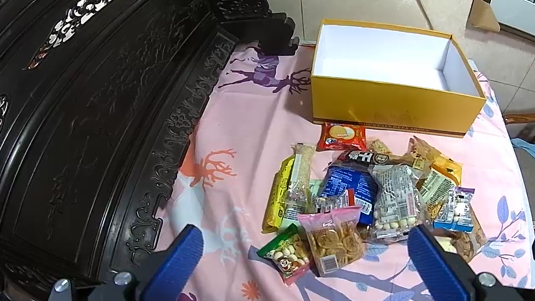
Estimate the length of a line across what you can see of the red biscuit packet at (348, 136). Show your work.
Actual size ~ 8.4 cm
Edge pixels: (320, 136), (365, 136)
Size in the image = 365 - 320 = 45 px
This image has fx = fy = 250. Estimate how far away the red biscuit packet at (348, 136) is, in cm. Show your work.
Distance from the camera = focal length * actual size / size in the image = 250 * 8.4 / 45 = 46.7 cm
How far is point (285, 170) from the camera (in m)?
0.42
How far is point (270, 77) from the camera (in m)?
0.59
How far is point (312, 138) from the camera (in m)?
0.48
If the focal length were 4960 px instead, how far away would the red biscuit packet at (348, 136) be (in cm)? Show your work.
Distance from the camera = focal length * actual size / size in the image = 4960 * 8.4 / 45 = 925.9 cm
